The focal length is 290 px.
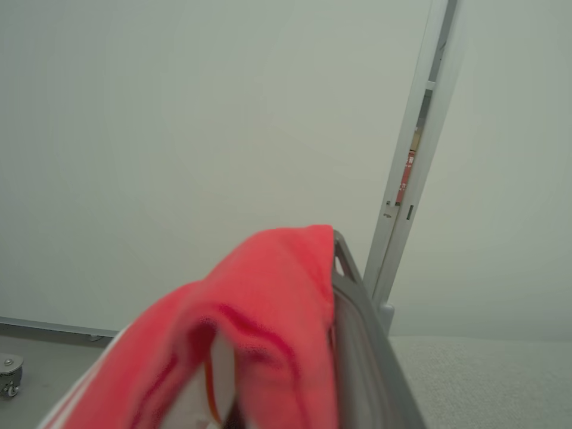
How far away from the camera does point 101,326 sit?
68.5cm

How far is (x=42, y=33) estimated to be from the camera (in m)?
0.480

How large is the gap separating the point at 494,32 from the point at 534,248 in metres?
0.471

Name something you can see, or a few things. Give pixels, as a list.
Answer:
- red cloth (254, 322)

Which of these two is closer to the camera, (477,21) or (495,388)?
(495,388)

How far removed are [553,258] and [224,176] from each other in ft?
2.513

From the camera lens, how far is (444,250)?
24.46 inches

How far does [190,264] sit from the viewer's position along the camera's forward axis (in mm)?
635

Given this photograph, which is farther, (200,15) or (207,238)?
(207,238)

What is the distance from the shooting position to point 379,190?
1.927 ft

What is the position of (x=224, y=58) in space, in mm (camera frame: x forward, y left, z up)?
(497, 102, 264)

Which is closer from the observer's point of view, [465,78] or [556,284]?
[465,78]

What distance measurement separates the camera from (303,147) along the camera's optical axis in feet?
1.829

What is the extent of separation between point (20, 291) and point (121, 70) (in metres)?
0.524

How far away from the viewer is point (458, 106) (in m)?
0.514

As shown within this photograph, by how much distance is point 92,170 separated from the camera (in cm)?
57.0

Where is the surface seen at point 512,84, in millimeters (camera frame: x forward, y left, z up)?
(491, -419, 241)

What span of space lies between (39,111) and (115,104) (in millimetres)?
135
